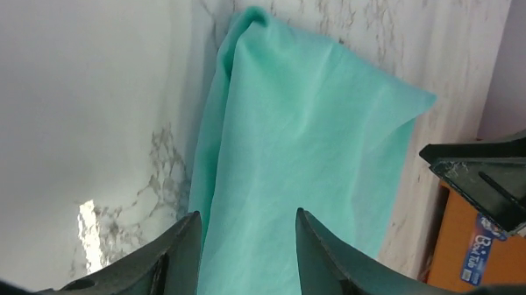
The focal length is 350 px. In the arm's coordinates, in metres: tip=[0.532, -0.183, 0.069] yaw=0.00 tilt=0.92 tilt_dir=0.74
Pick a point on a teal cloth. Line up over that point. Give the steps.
Teal cloth: pixel (307, 126)
Going straight down, the gripper lands at: (177, 188)
Gap right in the image ≈ 0.080 m
Gap up in the image ≈ 0.026 m
Image right, in the arm's axes = (cos(yaw), sin(yaw)) = (cos(0.00), sin(0.00)) = (1.000, 0.000)
Image up, in the arm's axes = (-sin(yaw), cos(yaw)) = (0.000, 1.000)
Move = gap right · image right + gap up · image up = 0.080 · (1.000, 0.000) + 0.026 · (0.000, 1.000) = (0.080, 0.026) m
Goal = tip + move = (0.532, -0.183) + (0.080, 0.026) = (0.612, -0.157) m
Distance to move = √(0.080² + 0.026²) = 0.084 m
Lined up before moving (within 0.02 m)? 0.084 ≥ 0.02, so no
